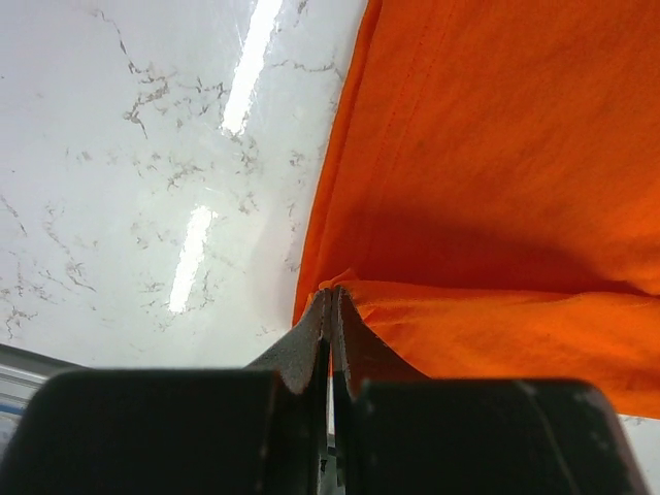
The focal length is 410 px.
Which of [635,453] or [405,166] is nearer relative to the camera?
[405,166]

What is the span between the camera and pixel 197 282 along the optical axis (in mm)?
209

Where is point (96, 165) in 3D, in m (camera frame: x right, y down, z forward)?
(-0.100, -0.035, 0.167)

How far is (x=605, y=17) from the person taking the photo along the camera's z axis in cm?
12.2

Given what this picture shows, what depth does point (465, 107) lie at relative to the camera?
0.466 ft

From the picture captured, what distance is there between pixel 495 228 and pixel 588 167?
0.134 feet

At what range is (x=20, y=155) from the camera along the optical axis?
0.166 meters

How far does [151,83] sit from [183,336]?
5.89 inches

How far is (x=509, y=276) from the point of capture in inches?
7.38

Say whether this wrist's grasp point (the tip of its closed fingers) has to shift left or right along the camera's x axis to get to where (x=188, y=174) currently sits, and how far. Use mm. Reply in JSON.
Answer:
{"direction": "left", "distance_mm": 60}

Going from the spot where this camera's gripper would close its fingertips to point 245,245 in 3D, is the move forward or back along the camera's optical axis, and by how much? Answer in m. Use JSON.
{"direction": "forward", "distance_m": 0.042}

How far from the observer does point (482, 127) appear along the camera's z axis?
146 millimetres

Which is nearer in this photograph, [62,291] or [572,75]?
[572,75]

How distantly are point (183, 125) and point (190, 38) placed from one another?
3.2cm

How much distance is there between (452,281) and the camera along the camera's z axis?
190mm

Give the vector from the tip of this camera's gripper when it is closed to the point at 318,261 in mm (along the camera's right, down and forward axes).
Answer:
(-7, -13, 38)

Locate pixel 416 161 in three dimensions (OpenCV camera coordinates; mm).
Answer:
(31, -34, 156)

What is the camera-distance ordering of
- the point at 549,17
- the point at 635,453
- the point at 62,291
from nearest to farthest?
1. the point at 549,17
2. the point at 62,291
3. the point at 635,453

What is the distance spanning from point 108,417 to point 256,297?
184 mm

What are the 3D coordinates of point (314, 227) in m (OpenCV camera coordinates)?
(-0.010, -0.010, 0.178)

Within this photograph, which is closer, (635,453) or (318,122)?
(318,122)

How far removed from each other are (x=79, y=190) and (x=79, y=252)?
0.131ft

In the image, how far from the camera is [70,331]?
0.244 meters

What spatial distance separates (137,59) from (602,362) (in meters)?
0.262

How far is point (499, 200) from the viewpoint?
0.539 feet

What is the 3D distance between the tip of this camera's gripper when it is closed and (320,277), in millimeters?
44

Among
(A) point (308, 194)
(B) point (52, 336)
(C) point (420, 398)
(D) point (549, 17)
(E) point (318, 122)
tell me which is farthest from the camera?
(B) point (52, 336)
